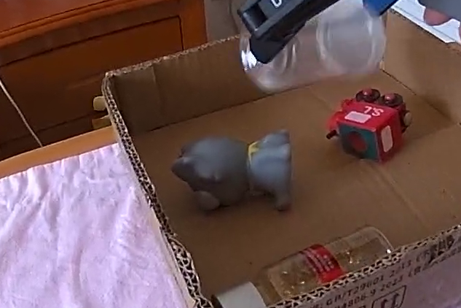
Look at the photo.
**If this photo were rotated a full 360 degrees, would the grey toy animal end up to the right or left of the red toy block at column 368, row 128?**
left

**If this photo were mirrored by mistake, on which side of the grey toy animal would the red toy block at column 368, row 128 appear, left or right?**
left

